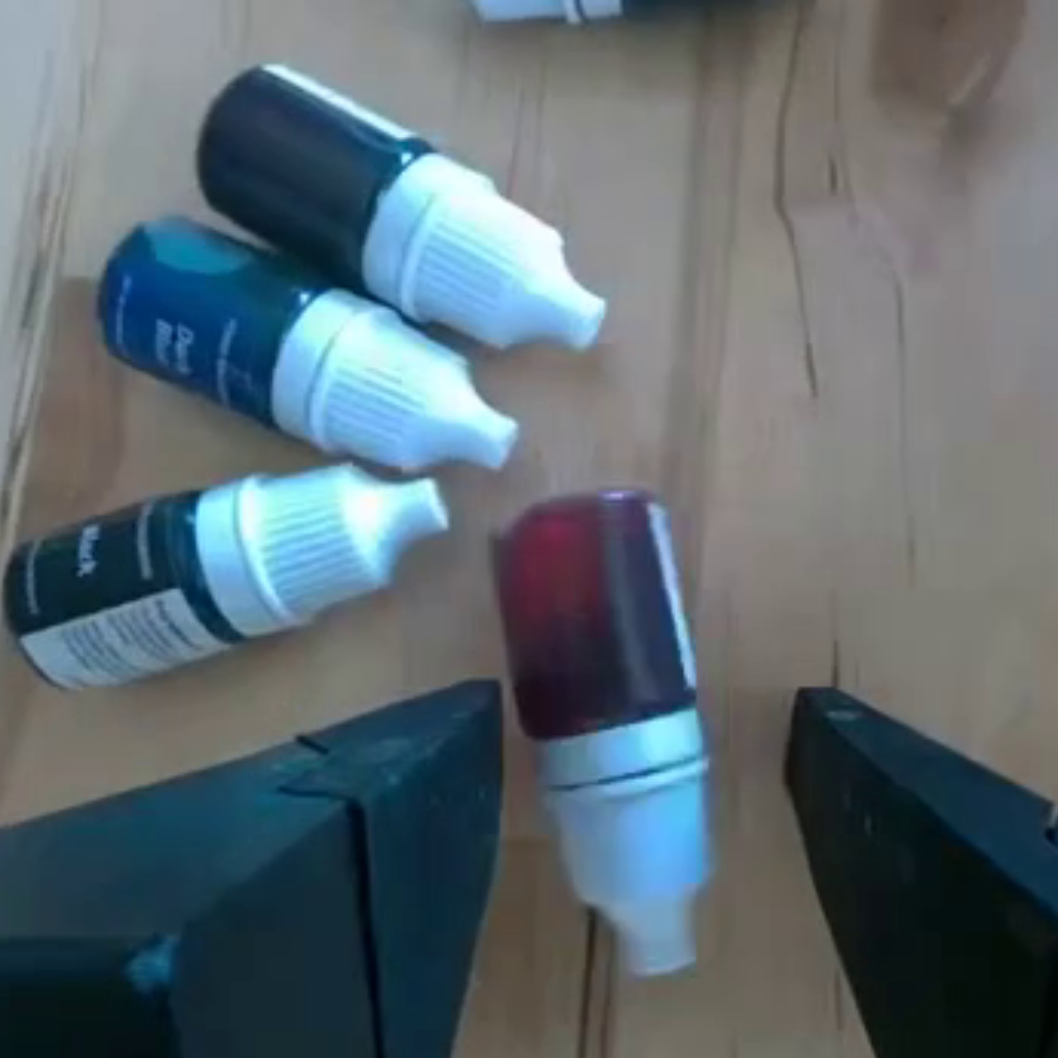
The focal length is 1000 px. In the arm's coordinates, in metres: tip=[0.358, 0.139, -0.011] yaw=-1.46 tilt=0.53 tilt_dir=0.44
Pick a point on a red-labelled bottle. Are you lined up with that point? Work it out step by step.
Red-labelled bottle: at (587, 568)
Going straight down, the gripper lands at: (666, 721)
Offset right in the picture ≈ -0.006 m
Offset up in the picture ≈ 0.016 m
Picture right, in the arm's axes = (cos(yaw), sin(yaw)) = (cos(-1.46), sin(-1.46)) = (0.111, -0.994)
Picture up, in the arm's axes = (-sin(yaw), cos(yaw)) = (0.994, 0.111)
Move = offset right × picture right + offset up × picture up = -0.006 × (0.111, -0.994) + 0.016 × (0.994, 0.111) = (0.015, 0.008) m
New position = tip + move = (0.358, 0.139) + (0.015, 0.008) = (0.373, 0.147) m
Distance to move = √(0.015² + 0.008²) = 0.017 m
Lined up (within 0.02 m)? 0.017 < 0.02, so yes
